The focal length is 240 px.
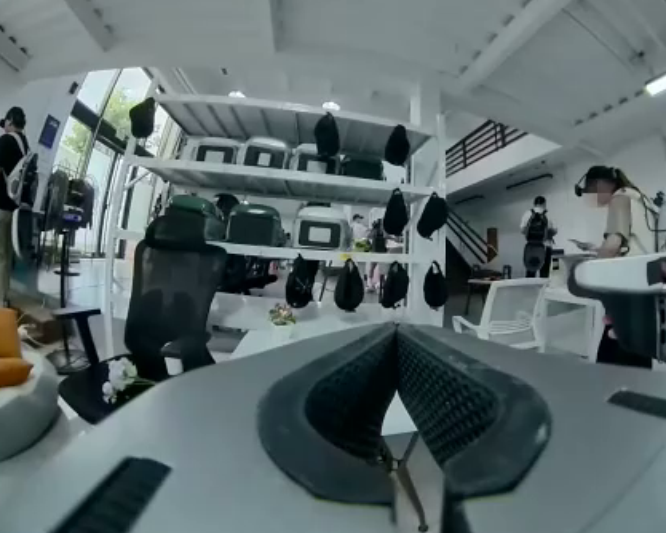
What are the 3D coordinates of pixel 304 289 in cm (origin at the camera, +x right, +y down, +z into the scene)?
(-14.5, 11.7, 125.9)

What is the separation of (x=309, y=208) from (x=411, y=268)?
0.85 metres

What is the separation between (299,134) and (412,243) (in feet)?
4.03

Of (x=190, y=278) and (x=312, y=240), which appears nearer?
(x=190, y=278)

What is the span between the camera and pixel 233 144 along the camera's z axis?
1398mm

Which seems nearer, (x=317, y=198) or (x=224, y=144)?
(x=224, y=144)

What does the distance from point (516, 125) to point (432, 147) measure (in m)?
1.58

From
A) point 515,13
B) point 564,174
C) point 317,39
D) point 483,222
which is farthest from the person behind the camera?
point 483,222

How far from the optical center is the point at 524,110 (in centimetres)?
186.4

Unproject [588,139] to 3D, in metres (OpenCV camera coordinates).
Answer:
(3.637, -1.659, 1.918)

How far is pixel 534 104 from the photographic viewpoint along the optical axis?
5.850 feet

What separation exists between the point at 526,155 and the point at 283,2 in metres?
4.17

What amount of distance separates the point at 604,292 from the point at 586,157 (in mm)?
4772

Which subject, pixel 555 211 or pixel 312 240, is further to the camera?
pixel 555 211

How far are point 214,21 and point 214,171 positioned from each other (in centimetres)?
157.8

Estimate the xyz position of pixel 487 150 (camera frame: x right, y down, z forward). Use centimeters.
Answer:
(303.2, -222.3, 373.6)

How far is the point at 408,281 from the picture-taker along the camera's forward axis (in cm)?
126.7

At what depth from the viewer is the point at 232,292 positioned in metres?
2.13

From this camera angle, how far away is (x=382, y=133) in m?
1.40

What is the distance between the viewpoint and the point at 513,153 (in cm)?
319.2

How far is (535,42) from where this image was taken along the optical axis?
3.256ft

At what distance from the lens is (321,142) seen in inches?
48.23

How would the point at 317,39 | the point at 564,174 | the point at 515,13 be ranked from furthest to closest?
1. the point at 564,174
2. the point at 317,39
3. the point at 515,13
